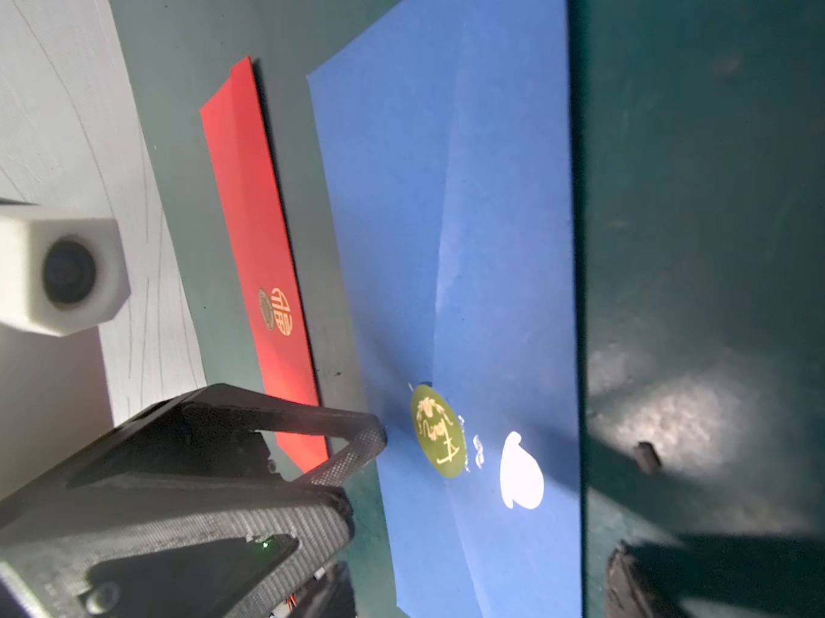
Question: Were the red envelope at x=233, y=122 moved across to the gripper's other side, would it appear right of the gripper in the image? Answer in JSON.
Answer: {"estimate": "yes"}

Question: Viewing this image upside down (turned, not mirrored), which side of the gold seal sticker at x=439, y=432 is the red envelope at x=233, y=122 on, right or left? Answer in JSON.
Answer: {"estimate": "right"}

Question: In a re-render with exponential distance fog, which would show weaker contrast, the gold seal sticker at x=439, y=432 or the red envelope at x=233, y=122? Answer in JSON.
Answer: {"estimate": "the red envelope"}

